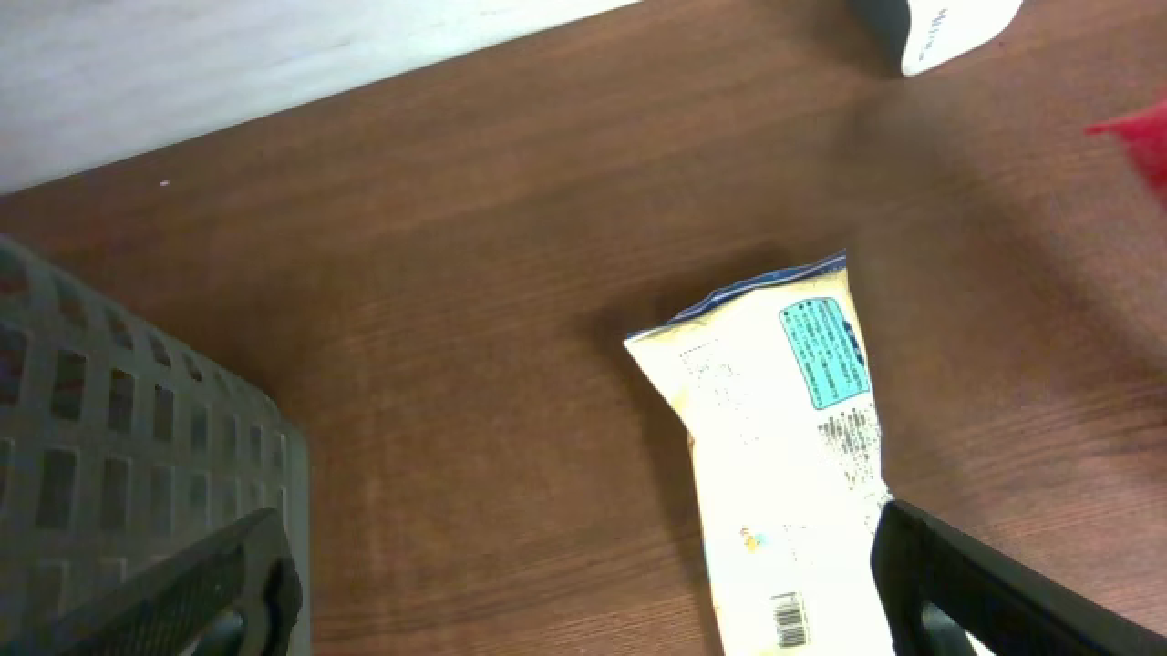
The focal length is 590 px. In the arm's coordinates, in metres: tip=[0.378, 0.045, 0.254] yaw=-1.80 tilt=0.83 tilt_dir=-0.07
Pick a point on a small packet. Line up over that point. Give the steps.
Small packet: at (752, 363)
Where the gripper would land: (657, 551)
Offset right in the picture ≈ 0.057 m
Offset up in the picture ≈ 0.096 m
Picture right, in the arm's axes = (cos(yaw), sin(yaw)) = (cos(-1.80), sin(-1.80)) = (-0.227, -0.974)
Picture up, in the arm's axes = (-sin(yaw), cos(yaw)) = (0.974, -0.227)
Move = offset right × picture right + offset up × picture up = 0.057 × (-0.227, -0.974) + 0.096 × (0.974, -0.227) = (0.081, -0.077) m
New position = tip + move = (0.378, 0.045) + (0.081, -0.077) = (0.459, -0.032) m
Distance to move = √(0.081² + (-0.077)²) = 0.112 m
Already lined up (within 0.02 m)? 0.112 ≥ 0.02, so no
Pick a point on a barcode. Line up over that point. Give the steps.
Barcode: at (788, 602)
Where the gripper would land: (657, 551)
Offset right in the picture ≈ 0.068 m
Offset up in the picture ≈ -0.024 m
Picture right, in the arm's axes = (cos(yaw), sin(yaw)) = (cos(-1.80), sin(-1.80)) = (-0.227, -0.974)
Picture up, in the arm's axes = (-sin(yaw), cos(yaw)) = (0.974, -0.227)
Move = offset right × picture right + offset up × picture up = 0.068 × (-0.227, -0.974) + (-0.024) × (0.974, -0.227) = (-0.039, -0.061) m
New position = tip + move = (0.378, 0.045) + (-0.039, -0.061) = (0.339, -0.016) m
Distance to move = √((-0.039)² + (-0.061)²) = 0.072 m
Already lined up (within 0.02 m)? 0.072 ≥ 0.02, so no
